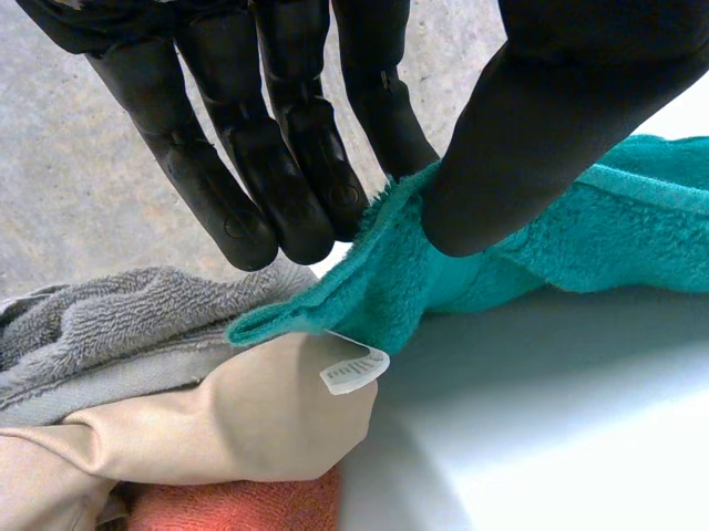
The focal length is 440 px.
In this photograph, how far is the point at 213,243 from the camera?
0.629m

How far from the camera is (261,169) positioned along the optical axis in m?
0.122

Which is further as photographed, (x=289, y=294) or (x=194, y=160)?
(x=289, y=294)

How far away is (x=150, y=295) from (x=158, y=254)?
439 millimetres

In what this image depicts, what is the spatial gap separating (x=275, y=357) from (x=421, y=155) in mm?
128

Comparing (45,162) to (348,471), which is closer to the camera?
(348,471)

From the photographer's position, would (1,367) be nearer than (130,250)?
Yes

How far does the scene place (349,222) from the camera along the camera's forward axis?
0.130m

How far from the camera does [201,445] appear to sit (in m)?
0.186

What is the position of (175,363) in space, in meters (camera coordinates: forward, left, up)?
(0.223, 0.092, -0.049)

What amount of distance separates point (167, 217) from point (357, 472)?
1.584 feet

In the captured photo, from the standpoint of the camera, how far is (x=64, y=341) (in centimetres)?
19.8

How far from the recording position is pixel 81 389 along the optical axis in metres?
0.203

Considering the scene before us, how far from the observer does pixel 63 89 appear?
52.0 centimetres

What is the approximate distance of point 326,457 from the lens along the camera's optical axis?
0.672ft

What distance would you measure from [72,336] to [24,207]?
45.9 centimetres

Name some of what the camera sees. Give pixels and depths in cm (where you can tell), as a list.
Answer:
- white tag (355,371)
- beige cloth (222,416): 19.6 cm

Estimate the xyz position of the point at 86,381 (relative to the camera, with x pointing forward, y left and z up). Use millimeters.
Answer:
(205, 128, -53)
